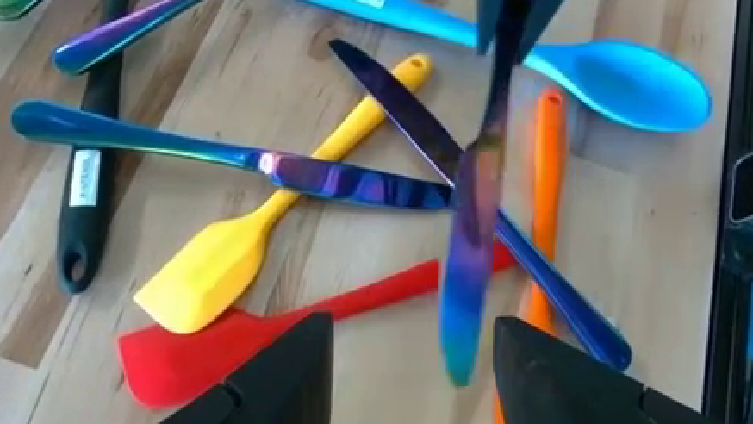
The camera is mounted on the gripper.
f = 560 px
Prompt: After applying np.flipud to the image, which would appear lower, the red spatula at 176,364 or the yellow spatula at 204,278?
A: the yellow spatula
B: the red spatula
Response: A

Prompt: Which direction, left or right, would you tug the yellow spatula at 204,278 to get it nearer the middle of the image?
A: right
B: left
Response: A

Prompt: Which side of the slim purple iridescent utensil at 104,49, right or left in the image, would need padding to protect it from a sideways knock against the blue spoon at 633,83?
A: right
B: left
Response: A

Prompt: Suppose a toss meant for the blue spoon at 633,83 hit the yellow spatula at 204,278 instead. Did it go wide to the right or left of the target, as seen by the camera?
A: left
B: right
Response: A

Prompt: If the image were rotated 180 degrees, which side would the red spatula at 176,364 be on, right or left?
A: right
B: left
Response: A

Prompt: If a horizontal line swept down the image from its top edge, which would it touch first, the red spatula at 176,364 or the yellow spatula at 204,278?
A: the red spatula
B: the yellow spatula
Response: B

